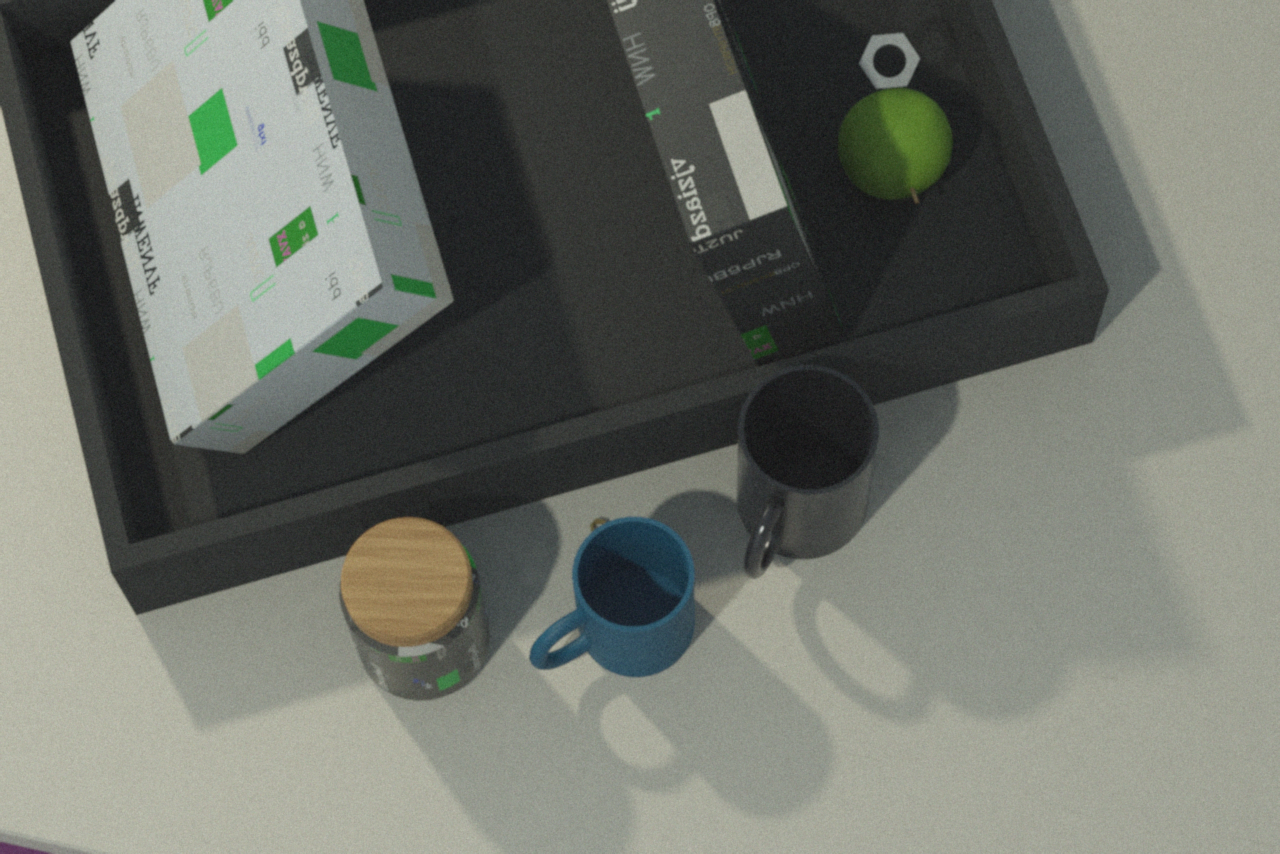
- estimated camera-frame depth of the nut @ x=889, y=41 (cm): 168
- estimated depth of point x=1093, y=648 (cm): 161
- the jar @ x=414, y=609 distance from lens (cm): 151
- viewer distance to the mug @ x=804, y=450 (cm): 165
